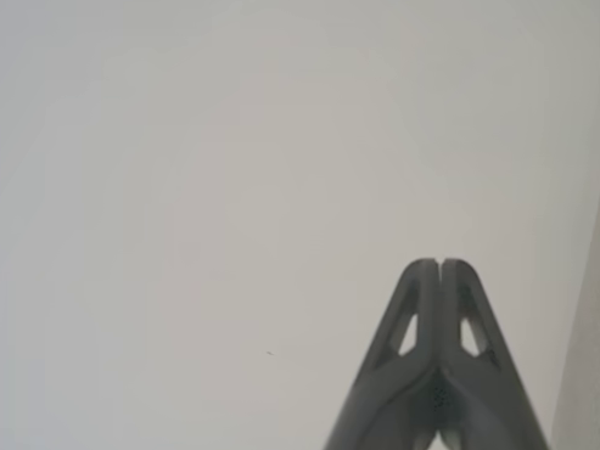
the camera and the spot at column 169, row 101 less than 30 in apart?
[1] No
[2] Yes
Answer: [2] Yes
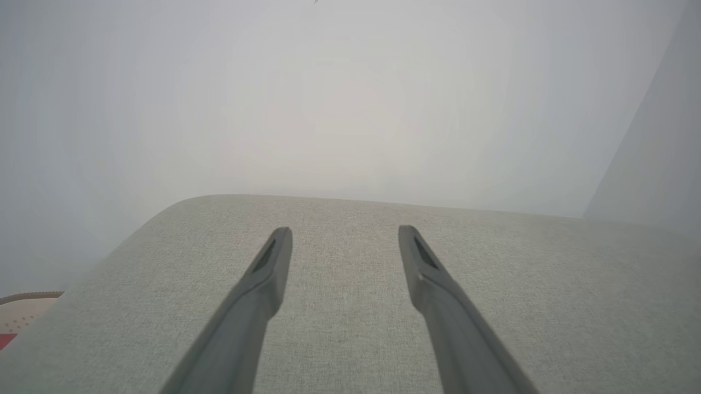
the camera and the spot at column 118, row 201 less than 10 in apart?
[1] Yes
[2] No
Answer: [2] No
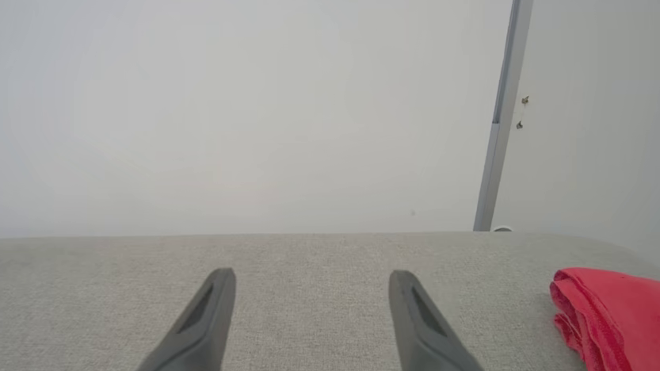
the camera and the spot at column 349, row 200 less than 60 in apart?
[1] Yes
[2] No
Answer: [1] Yes
